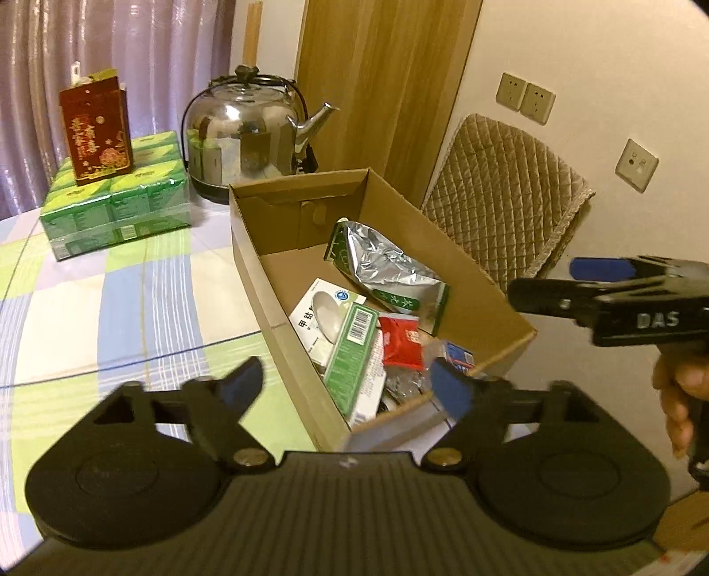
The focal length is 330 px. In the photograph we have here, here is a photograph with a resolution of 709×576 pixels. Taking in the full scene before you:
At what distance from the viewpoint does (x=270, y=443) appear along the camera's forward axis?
0.286 metres

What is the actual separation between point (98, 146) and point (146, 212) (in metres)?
0.138

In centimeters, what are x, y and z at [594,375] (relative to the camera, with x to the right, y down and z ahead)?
(60.8, 22.8, 63.3)

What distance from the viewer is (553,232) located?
1.996 feet

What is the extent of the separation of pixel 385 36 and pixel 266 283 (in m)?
0.666

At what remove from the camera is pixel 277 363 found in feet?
1.090

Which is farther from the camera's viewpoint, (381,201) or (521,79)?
(521,79)

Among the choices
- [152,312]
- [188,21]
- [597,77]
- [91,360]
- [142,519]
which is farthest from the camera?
[188,21]

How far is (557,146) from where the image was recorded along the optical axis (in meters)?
0.606

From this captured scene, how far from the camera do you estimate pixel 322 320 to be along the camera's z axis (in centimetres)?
35.2

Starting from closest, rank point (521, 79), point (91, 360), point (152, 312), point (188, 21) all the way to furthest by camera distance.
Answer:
1. point (91, 360)
2. point (152, 312)
3. point (521, 79)
4. point (188, 21)

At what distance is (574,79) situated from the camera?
501 mm

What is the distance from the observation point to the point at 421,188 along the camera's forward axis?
1.011 metres

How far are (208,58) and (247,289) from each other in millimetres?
1203

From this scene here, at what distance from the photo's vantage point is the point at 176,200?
17.47 inches

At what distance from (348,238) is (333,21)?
0.497 m

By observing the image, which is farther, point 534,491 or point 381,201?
point 381,201

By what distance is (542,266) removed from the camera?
65.4cm

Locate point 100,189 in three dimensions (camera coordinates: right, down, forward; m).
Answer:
(-0.376, -0.141, 0.383)

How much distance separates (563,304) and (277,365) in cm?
28.2

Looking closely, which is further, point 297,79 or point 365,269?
point 297,79

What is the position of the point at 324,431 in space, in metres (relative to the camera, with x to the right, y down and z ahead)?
(-0.019, 0.113, 0.234)

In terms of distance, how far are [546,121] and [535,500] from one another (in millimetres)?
824
